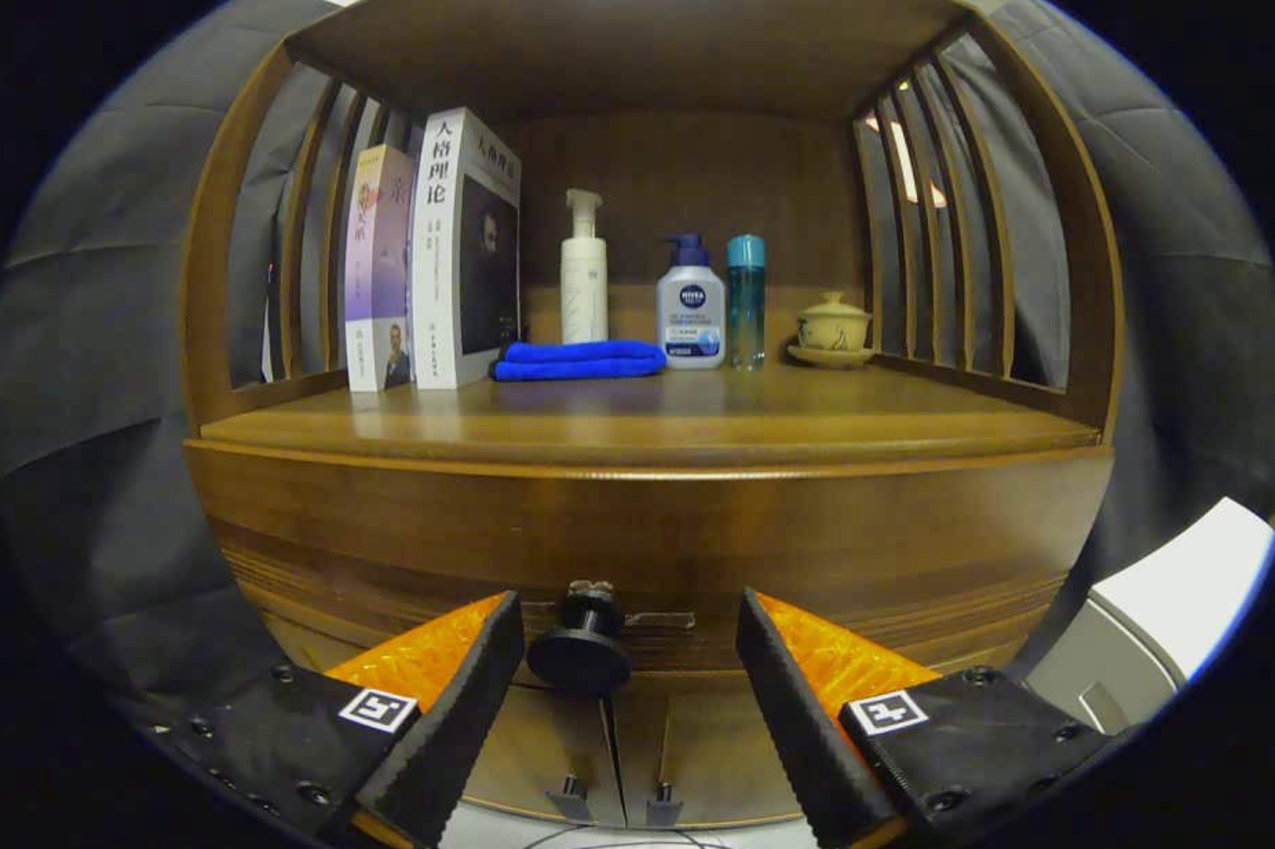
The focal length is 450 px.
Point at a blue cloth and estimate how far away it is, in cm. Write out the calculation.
Position in the image: (616, 358)
Edges: (497, 362), (663, 357)
Size in the image = sqrt((663 - 497)**2 + (362 - 357)**2) = 166 px
Physical size ~ 13.0 cm
Distance from the camera = focal length * physical size / size in the image = 450 * 13.0 / 166 = 35.2 cm
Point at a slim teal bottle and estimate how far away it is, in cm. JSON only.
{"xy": [745, 319], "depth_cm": 39.7}
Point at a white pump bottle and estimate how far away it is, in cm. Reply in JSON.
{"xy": [585, 248], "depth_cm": 37.9}
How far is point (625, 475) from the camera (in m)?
0.159
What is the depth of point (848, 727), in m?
0.061
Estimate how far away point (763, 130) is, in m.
0.427
